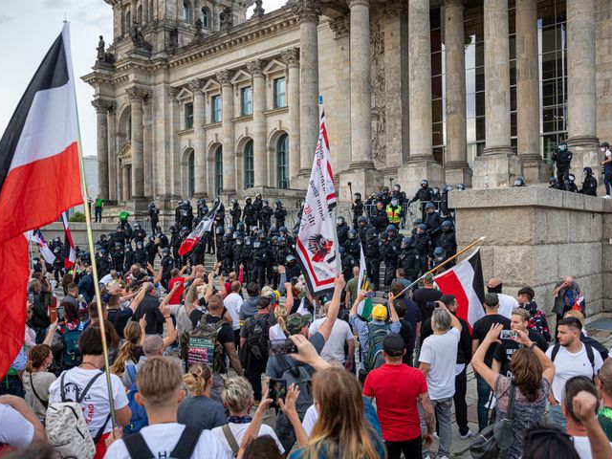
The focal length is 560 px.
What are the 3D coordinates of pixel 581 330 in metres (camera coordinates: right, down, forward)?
(2.63, 0.96, 5.41)

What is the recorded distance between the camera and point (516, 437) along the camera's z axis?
3.77 meters

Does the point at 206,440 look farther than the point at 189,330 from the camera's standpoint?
No

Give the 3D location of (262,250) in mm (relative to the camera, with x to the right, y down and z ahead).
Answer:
(-1271, 600, 16287)

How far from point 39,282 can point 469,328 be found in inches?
317

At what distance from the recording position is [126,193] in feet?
147

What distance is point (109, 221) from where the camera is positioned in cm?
4274

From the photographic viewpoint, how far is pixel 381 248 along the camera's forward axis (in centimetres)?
1415

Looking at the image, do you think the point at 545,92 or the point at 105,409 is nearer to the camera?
the point at 105,409

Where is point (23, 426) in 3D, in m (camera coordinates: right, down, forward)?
(-1.42, 0.99, 2.78)

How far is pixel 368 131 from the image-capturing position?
76.7 ft

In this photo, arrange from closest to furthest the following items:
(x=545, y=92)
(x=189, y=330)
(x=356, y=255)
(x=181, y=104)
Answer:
(x=189, y=330), (x=356, y=255), (x=545, y=92), (x=181, y=104)

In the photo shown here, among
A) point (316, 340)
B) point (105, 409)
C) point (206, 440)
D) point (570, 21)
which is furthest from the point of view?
point (570, 21)

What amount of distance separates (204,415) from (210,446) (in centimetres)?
109

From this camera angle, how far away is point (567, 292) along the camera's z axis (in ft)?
31.1

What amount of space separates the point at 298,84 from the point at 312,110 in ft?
20.1

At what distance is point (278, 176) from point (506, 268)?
26.8 m

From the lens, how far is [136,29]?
40806 millimetres

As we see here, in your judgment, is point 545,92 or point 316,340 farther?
point 545,92

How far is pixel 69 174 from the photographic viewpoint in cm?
376

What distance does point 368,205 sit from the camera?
1918 centimetres

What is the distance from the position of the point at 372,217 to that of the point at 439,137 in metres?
10.5

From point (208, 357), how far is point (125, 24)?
153 ft
